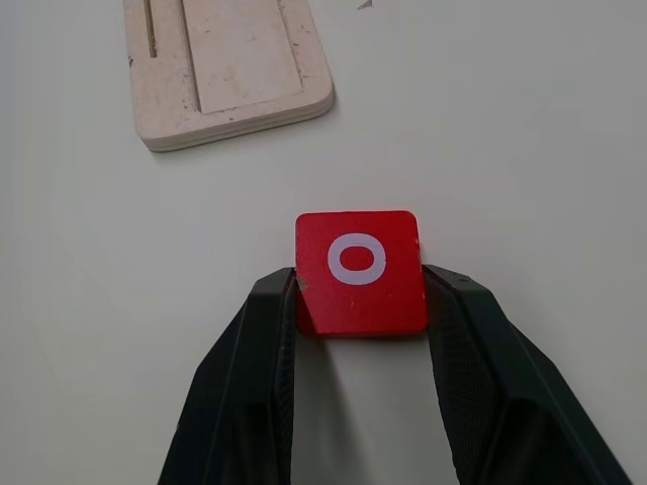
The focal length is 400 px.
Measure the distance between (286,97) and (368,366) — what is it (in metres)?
0.082

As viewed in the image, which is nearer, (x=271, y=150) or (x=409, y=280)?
(x=409, y=280)

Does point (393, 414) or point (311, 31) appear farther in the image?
point (311, 31)

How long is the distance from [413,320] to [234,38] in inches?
4.24

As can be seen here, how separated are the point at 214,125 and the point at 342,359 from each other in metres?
0.075

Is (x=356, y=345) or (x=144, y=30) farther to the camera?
(x=144, y=30)

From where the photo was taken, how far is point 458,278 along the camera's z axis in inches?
3.39

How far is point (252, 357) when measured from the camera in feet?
0.211

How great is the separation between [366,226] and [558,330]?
5.6cm

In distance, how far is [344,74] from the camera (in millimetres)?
130

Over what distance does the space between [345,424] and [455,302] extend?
0.131ft

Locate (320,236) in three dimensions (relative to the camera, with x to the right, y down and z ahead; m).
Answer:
(0.001, -0.001, 0.096)

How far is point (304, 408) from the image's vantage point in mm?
94

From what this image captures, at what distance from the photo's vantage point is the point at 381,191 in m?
0.115

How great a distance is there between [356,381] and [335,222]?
0.127ft

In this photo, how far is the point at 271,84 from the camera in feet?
0.409

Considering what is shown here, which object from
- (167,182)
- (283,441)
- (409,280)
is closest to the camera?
(283,441)

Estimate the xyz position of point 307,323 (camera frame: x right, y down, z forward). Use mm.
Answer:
(-2, 18, 89)

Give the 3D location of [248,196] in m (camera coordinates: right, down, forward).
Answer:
(-0.020, -0.013, 0.115)

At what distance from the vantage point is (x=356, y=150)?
4.71 inches

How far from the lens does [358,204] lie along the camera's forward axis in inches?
4.50

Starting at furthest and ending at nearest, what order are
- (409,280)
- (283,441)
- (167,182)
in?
(167,182)
(409,280)
(283,441)

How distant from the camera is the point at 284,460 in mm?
66
